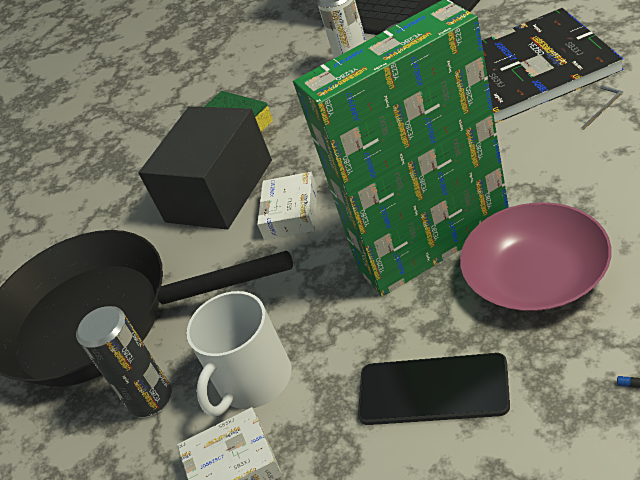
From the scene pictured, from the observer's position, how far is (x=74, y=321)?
1085mm

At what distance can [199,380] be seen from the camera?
0.859 meters

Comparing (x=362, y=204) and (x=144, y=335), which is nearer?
(x=362, y=204)

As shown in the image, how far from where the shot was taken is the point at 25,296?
3.681 ft

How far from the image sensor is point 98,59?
5.175 ft

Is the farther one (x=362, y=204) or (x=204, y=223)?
(x=204, y=223)

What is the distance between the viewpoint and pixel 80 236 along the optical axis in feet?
3.736

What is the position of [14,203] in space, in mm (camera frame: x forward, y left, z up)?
(1317, 465, 56)

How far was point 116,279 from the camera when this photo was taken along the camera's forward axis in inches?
44.12

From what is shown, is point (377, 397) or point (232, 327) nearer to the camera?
point (377, 397)

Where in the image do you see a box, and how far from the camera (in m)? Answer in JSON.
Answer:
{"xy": [230, 451], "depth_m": 0.851}

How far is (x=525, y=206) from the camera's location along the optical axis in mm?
977

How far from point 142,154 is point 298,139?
0.831 feet

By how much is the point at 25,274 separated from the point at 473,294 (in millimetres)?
580

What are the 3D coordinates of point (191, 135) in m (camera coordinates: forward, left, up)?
(1.149, 0.171, 0.139)

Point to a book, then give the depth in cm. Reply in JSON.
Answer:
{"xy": [544, 62], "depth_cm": 118.0}

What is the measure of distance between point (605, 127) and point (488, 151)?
23.3 cm

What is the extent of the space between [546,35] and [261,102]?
0.418 metres

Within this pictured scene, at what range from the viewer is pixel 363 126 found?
2.741 feet
